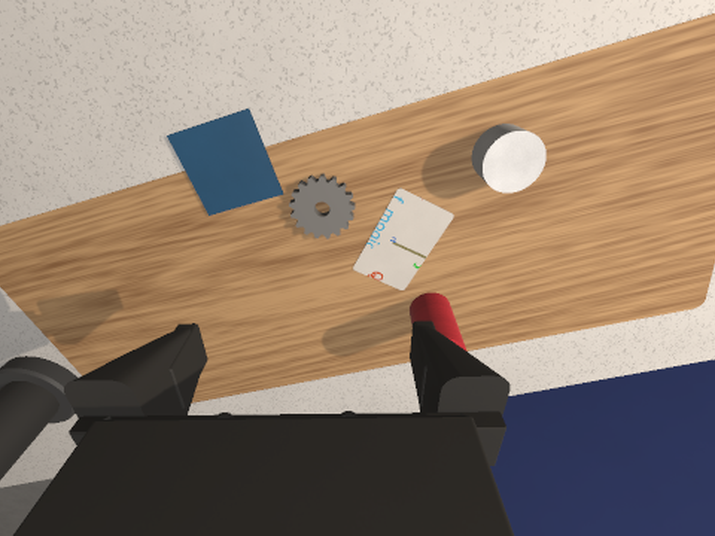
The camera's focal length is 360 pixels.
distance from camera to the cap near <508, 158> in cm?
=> around 25.2 centimetres
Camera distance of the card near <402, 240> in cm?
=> around 31.6 centimetres
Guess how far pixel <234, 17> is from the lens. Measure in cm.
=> around 23.6 centimetres
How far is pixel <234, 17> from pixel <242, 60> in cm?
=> around 2.5 centimetres
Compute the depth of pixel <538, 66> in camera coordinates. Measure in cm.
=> around 24.9 centimetres
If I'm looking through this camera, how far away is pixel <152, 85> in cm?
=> around 25.6 centimetres
